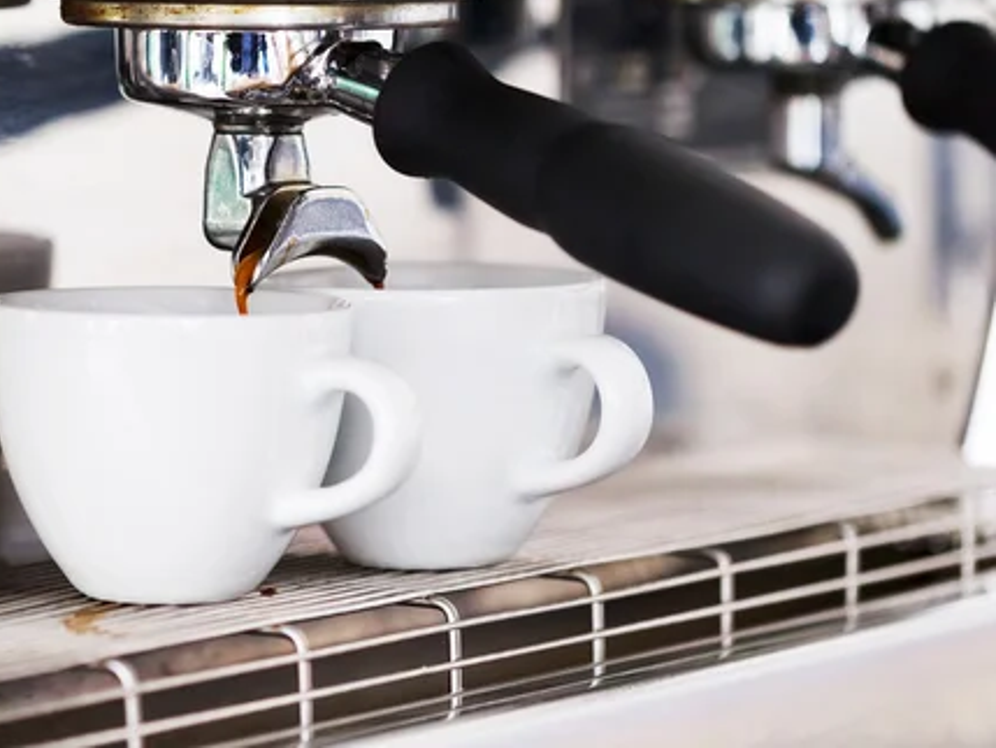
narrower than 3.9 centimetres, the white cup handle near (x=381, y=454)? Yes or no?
Yes
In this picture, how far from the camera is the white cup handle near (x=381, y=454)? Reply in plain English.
It's roughly 74.2 centimetres from the lens.
